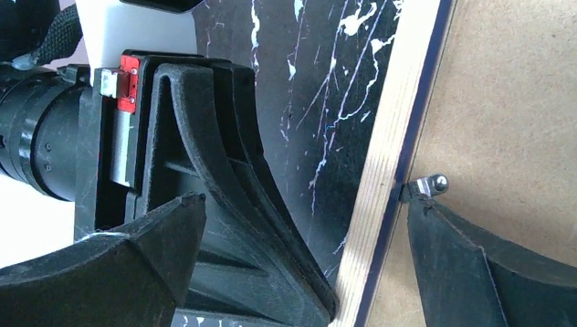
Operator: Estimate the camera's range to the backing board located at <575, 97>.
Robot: 4 inches
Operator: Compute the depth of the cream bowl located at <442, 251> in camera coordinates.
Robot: I can't find the cream bowl in this picture.
